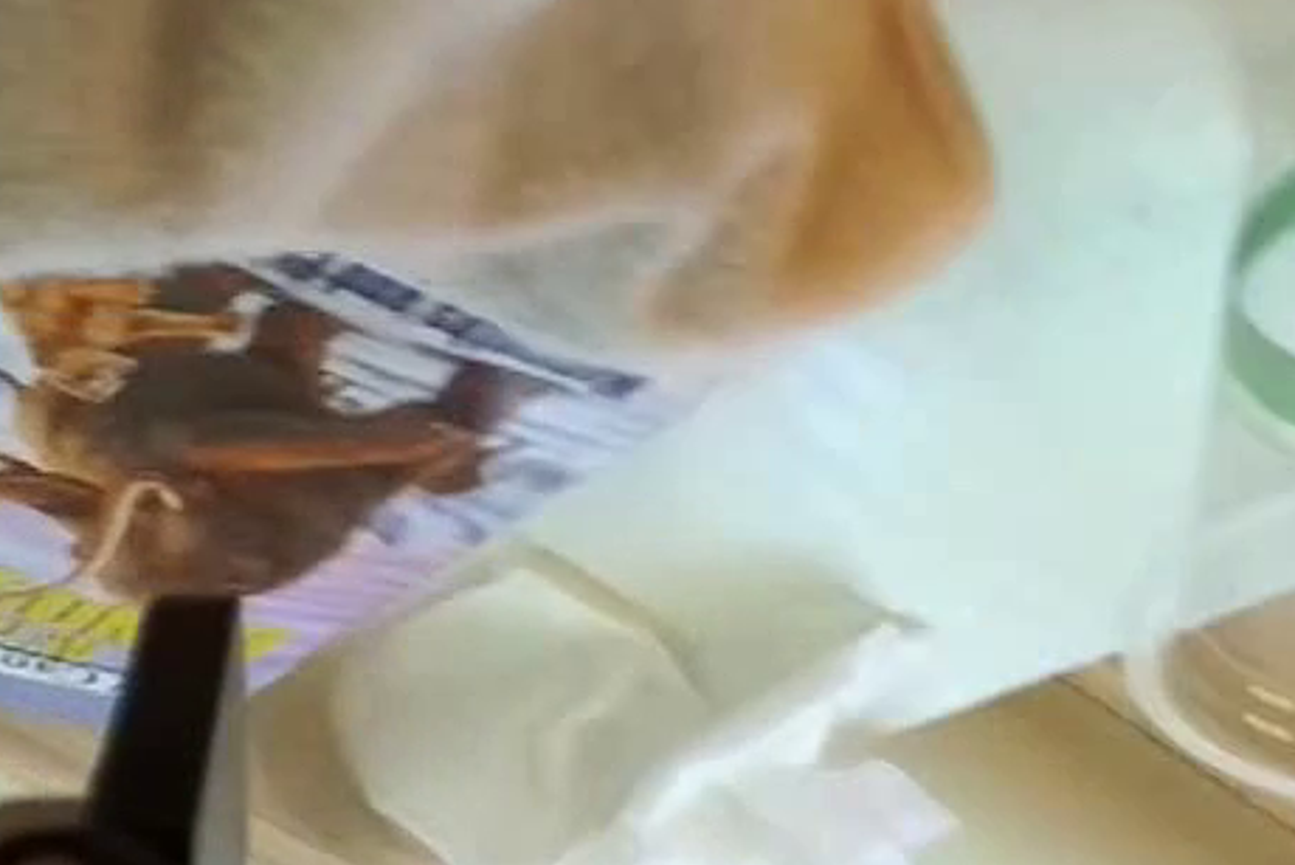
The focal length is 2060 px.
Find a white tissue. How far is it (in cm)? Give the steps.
Pixel: (553, 756)
Edge pixels: (343, 757), (880, 724)
Size in the image = √((880 − 343)² + (757 − 724)²) = 538 px
True size ≈ 14.3 cm
Depth = focal length × true size ÷ size in the image = 2060 × 14.3 ÷ 538 = 54.8 cm
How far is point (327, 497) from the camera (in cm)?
39.1
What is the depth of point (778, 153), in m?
0.25
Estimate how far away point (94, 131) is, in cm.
20.4
